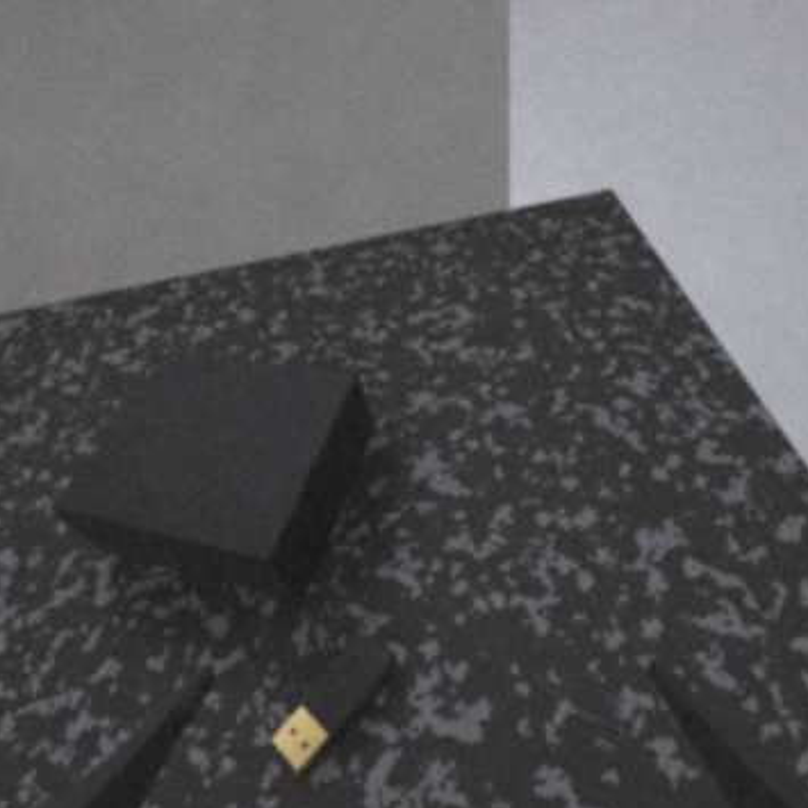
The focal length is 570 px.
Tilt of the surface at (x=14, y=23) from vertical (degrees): 0°
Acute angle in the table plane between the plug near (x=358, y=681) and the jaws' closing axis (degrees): 47°
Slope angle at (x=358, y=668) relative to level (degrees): 0°
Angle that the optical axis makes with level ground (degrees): 49°
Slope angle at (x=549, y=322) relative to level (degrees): 0°
